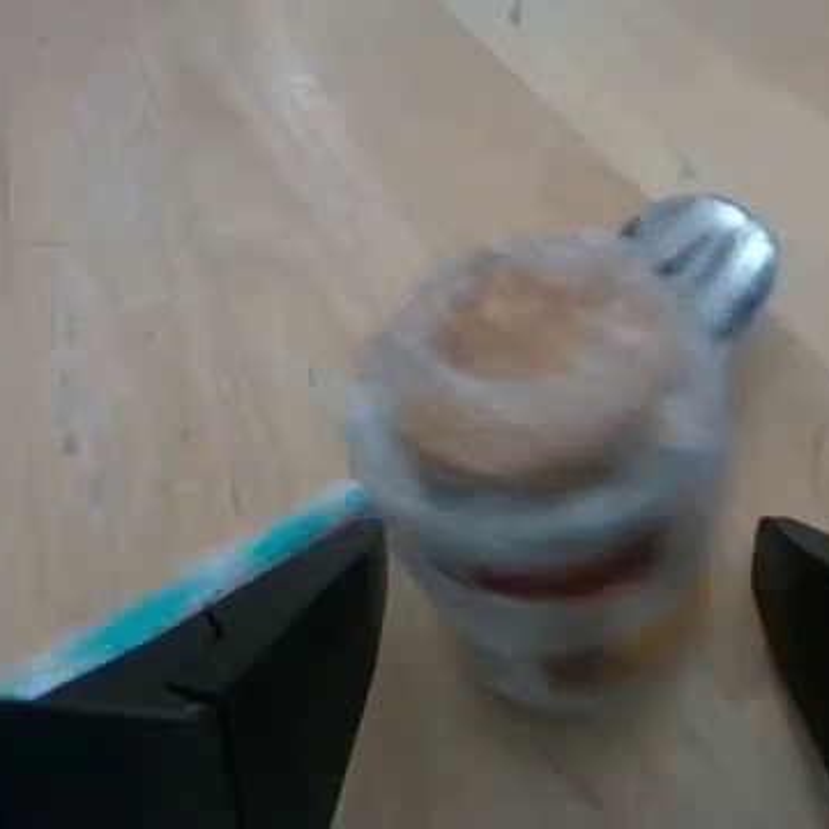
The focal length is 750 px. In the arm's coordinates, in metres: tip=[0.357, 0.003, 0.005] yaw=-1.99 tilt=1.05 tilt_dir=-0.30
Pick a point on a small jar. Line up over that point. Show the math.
Small jar: at (540, 498)
Where the gripper would land: (568, 546)
Gap right in the picture ≈ 0.000 m
Gap up in the picture ≈ -0.010 m (as if seen from straight overhead; perspective puts the point's pixel above the landing spot)
Picture right, in the arm's axes = (cos(yaw), sin(yaw)) = (cos(-1.99), sin(-1.99)) = (-0.407, -0.913)
Picture up, in the arm's axes = (-sin(yaw), cos(yaw)) = (0.913, -0.407)
Move = gap right × picture right + gap up × picture up = 0.000 × (-0.407, -0.913) + (-0.010) × (0.913, -0.407) = (-0.009, 0.004) m
Target = tip + move = (0.357, 0.003) + (-0.009, 0.004) = (0.348, 0.007) m
Distance to move = √((-0.009)² + 0.004²) = 0.010 m
Lined up before moving (within 0.02 m)? 0.010 < 0.02, so yes
